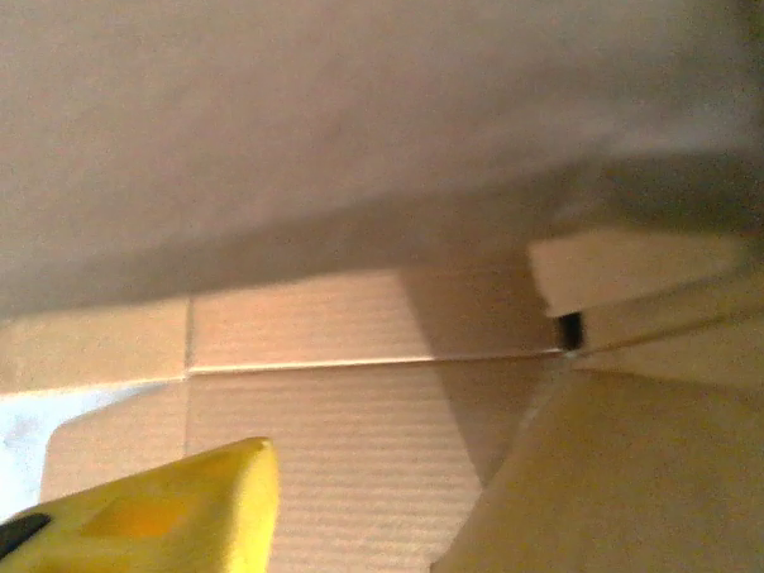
(1) how far left or right do the fingers have to go to be in line with the cardboard seen at (x=392, y=447)
Report lengths in mm.
Solution: left by 5 mm
(2) How much more forward travel do the fingers need to be level with the cardboard seen at (x=392, y=447)? Report lengths in mm.
Solution: 59 mm
